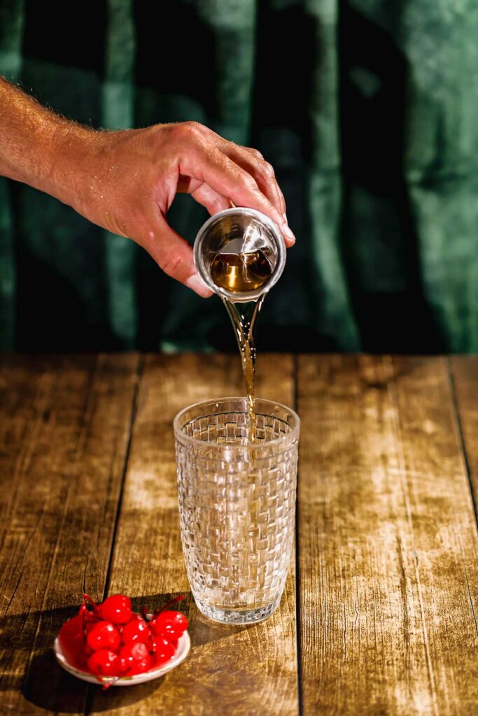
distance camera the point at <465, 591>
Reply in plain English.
96.8 cm from the camera.
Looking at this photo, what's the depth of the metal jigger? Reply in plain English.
92.6 cm.
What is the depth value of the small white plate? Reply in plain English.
Estimated at 85.7 cm.
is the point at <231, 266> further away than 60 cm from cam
Yes.
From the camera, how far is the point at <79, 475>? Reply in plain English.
The point at <79, 475> sits about 114.0 cm away.
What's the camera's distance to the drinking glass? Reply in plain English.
Somewhere near 90.0 cm.
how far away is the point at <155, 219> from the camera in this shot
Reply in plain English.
About 96.3 cm.
